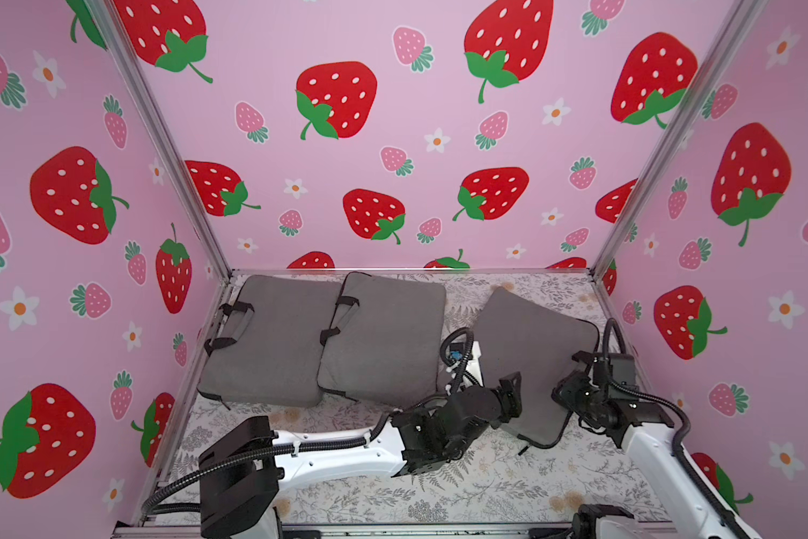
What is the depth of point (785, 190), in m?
0.674
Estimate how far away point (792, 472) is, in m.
0.664
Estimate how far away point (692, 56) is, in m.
0.820
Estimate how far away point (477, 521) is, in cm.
79.3
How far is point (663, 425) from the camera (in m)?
0.564
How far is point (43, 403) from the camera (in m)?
0.624
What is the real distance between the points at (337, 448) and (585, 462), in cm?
64.4
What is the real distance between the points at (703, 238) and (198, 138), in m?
1.176
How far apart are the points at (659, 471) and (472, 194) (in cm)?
77.8
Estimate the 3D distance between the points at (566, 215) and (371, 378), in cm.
72.5
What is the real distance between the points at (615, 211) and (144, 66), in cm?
120.6
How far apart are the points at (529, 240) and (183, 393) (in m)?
1.068
